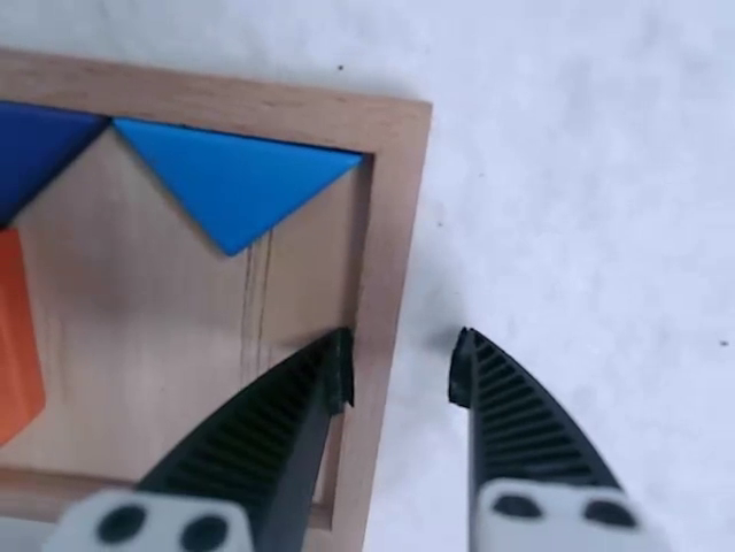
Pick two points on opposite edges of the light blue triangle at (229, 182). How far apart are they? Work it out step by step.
True size ~ 2.4 cm
Edge pixels: (220, 247), (237, 136)
Apparent size = sqrt((237 - 220)**2 + (247 - 136)**2) = 112 px
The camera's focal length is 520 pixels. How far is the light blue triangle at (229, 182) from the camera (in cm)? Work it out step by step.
Distance = focal length * true size / apparent size = 520 * 2.4 / 112 = 11.1 cm
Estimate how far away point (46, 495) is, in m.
0.138
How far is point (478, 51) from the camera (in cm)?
9.8
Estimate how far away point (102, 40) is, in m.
0.100
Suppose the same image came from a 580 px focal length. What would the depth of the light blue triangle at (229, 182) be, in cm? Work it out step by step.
Distance = focal length * true size / apparent size = 580 * 2.4 / 112 = 12.4 cm
